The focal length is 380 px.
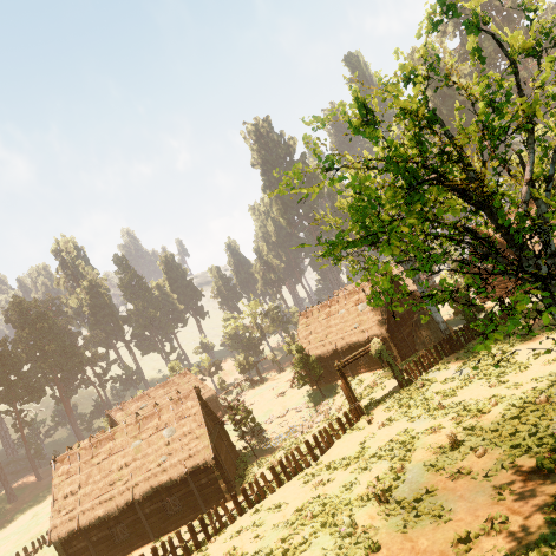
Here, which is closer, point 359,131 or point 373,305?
point 373,305

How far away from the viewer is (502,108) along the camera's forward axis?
15.7 feet

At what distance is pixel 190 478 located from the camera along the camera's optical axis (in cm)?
2520

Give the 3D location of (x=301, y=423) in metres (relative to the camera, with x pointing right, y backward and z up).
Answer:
(2.26, -36.07, -14.33)

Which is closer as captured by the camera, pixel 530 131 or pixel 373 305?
pixel 373 305

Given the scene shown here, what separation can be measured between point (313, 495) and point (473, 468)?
7259 millimetres

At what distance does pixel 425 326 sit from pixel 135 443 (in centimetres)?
2533

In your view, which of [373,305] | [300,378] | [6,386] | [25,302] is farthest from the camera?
[25,302]

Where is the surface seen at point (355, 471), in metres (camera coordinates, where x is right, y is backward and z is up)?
(3.49, -16.56, -8.78)

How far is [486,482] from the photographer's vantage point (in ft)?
37.7

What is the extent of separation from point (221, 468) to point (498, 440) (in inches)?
733

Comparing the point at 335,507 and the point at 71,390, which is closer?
the point at 335,507

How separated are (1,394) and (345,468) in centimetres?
6616

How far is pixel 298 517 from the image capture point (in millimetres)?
14850

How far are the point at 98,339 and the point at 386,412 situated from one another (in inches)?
2737

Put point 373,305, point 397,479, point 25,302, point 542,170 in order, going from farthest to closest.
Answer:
point 25,302 > point 397,479 > point 542,170 > point 373,305

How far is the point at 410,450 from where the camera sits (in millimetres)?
15875

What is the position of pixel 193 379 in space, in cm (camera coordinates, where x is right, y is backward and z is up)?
(-1210, -5207, -1458)

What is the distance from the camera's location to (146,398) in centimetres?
4785

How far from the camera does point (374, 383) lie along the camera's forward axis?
92.6 ft

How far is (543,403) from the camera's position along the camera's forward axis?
47.5 ft

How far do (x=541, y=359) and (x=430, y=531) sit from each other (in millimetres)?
12677

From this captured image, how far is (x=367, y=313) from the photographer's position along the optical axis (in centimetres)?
3659
